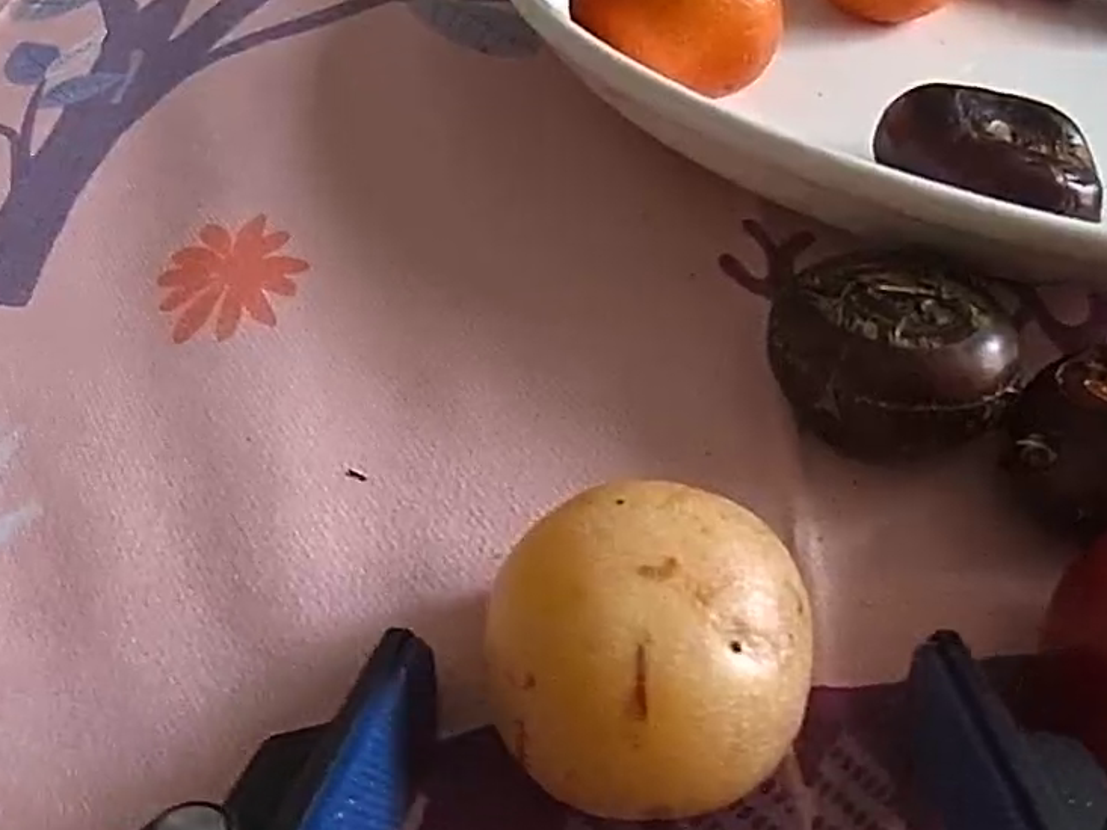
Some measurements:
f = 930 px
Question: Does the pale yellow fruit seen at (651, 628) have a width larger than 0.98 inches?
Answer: yes

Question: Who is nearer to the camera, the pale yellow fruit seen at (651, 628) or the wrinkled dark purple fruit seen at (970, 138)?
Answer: pale yellow fruit

